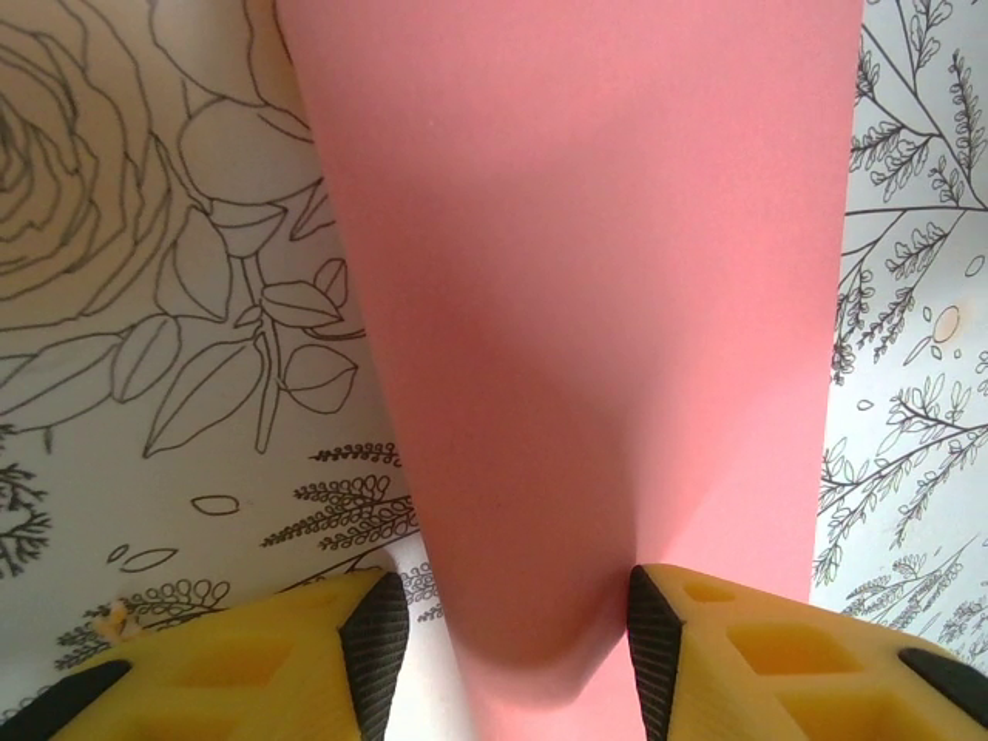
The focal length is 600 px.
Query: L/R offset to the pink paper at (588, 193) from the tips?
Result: Right by 0.010 m.
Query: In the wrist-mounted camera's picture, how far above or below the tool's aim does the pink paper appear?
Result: Up by 0.059 m.
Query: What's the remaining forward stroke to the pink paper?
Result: 0.010 m.
